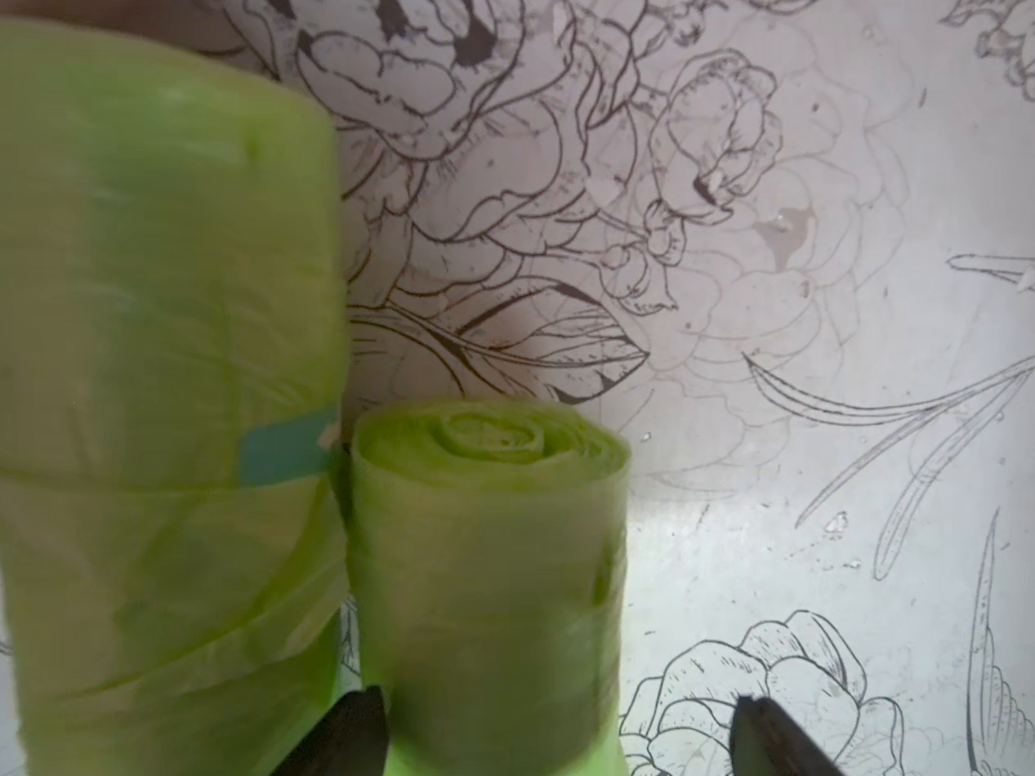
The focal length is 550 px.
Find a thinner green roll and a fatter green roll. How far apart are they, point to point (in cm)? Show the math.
Thinner green roll: pixel (492, 579), depth ≈ 8.4 cm
Fatter green roll: pixel (144, 359), depth ≈ 6.9 cm
Offset across the image ≈ 5.2 cm
Depth offset = 8.4 - 6.9 = 1.5 cm
Distance = sqrt(offset across the image^2 + depth offset^2) = sqrt(5.2^2 + 1.5^2) = 5.4 cm
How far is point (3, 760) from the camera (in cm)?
13.0
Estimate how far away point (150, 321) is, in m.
0.07
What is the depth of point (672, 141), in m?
0.12
